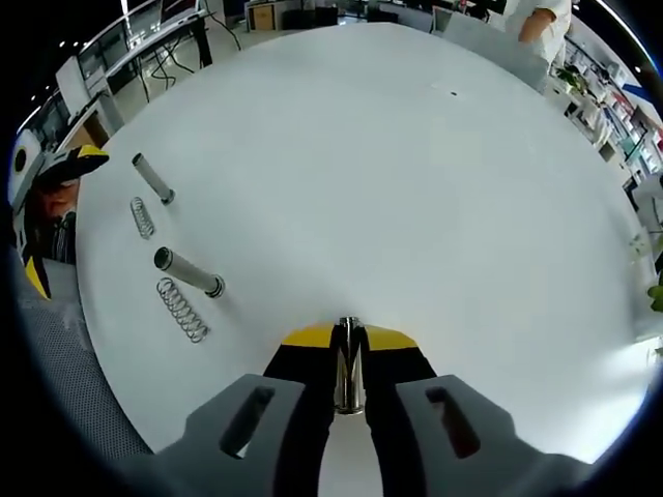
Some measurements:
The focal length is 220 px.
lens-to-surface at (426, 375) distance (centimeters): 6.7
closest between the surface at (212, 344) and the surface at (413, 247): surface at (212, 344)
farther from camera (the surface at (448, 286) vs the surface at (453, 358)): surface at (448, 286)
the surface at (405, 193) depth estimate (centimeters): 17.6
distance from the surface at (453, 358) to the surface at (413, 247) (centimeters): 8.2
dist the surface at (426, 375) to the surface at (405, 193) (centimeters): 14.4
